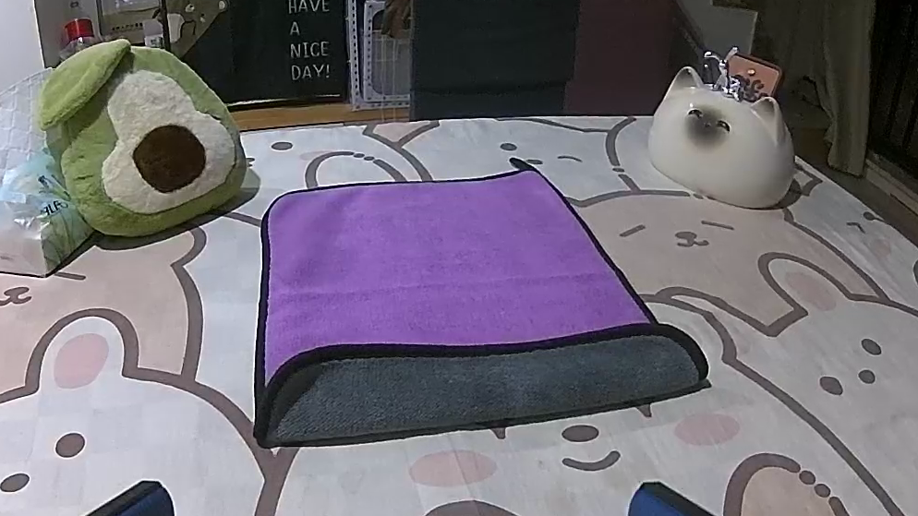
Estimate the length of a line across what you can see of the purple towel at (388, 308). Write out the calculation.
Real size ≈ 29.0 cm
Edge pixels: (260, 322), (626, 284)
Size in the image = √((626 − 260)² + (322 − 284)²) = 368 px
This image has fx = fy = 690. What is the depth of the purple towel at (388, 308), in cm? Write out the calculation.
Distance from the camera = focal length × real size / size in the image = 690 × 29.0 / 368 = 54.4 cm
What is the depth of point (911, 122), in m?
2.35
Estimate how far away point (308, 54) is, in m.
2.19
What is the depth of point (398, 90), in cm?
225.7
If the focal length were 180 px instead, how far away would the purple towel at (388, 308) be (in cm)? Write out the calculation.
Distance from the camera = focal length × real size / size in the image = 180 × 29.0 / 368 = 14.2 cm
